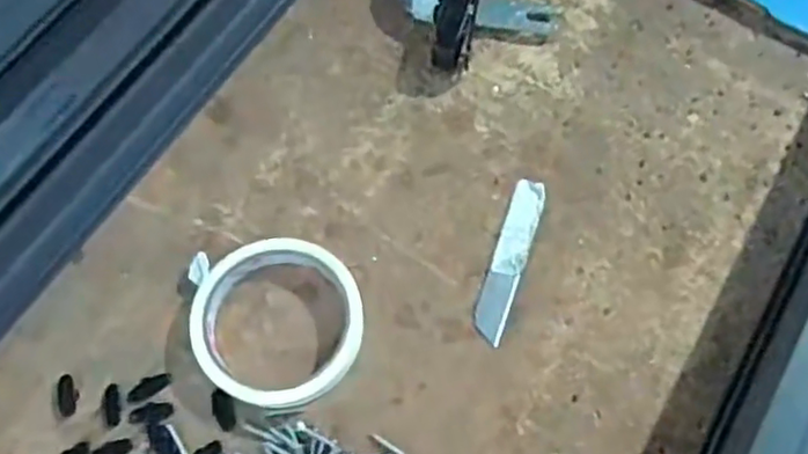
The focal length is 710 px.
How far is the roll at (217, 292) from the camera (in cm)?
40.1
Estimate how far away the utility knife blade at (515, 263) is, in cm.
42.6
